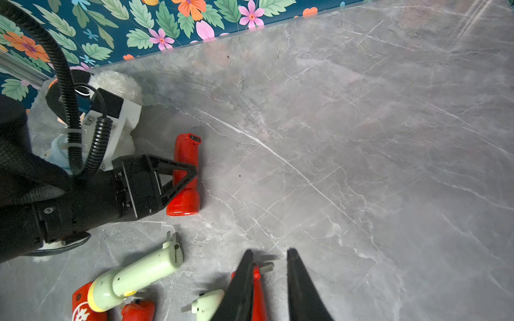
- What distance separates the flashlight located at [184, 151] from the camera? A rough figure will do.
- 0.29 metres
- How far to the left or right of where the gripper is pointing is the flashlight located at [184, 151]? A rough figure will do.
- Left by 0.13 metres
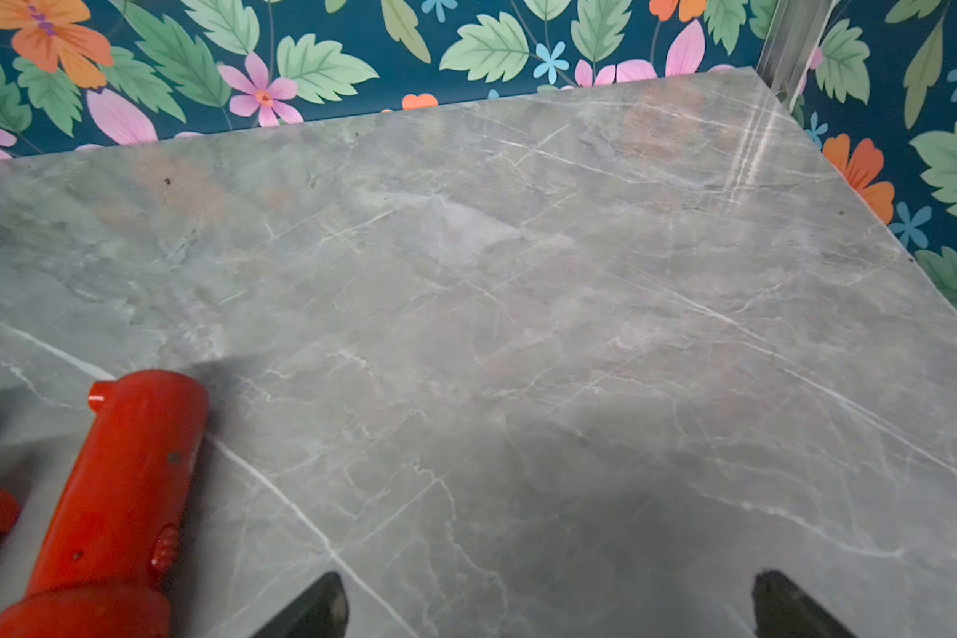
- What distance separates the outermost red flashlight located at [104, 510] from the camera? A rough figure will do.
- 0.15 metres
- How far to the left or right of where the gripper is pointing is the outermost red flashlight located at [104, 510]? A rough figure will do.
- Left by 0.16 metres
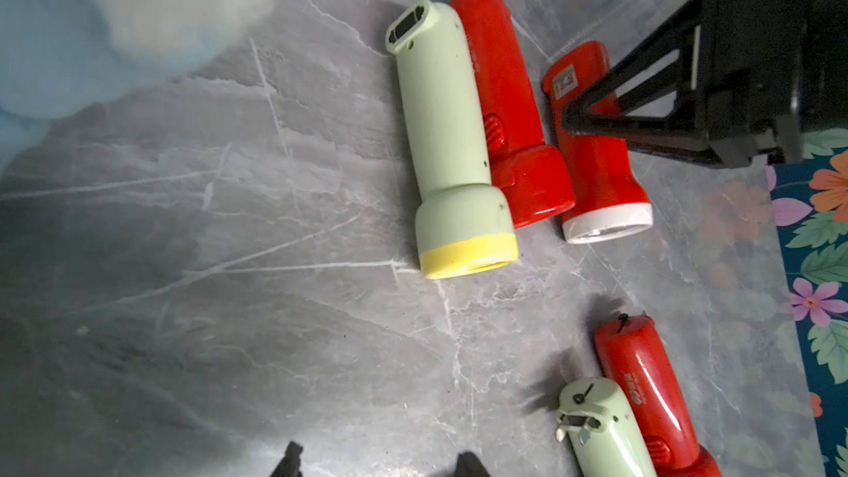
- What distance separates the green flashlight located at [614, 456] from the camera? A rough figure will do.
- 0.19 metres
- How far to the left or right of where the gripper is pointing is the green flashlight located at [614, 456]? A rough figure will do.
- Right by 0.13 metres
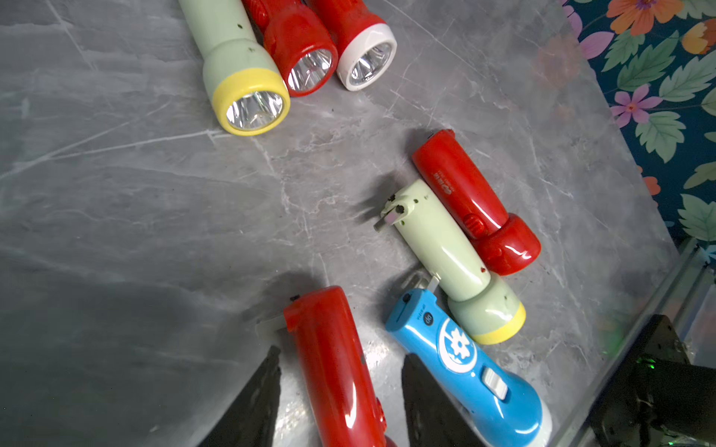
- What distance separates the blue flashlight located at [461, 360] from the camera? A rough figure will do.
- 0.16 metres
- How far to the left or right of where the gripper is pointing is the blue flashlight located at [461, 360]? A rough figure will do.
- Right by 0.07 metres
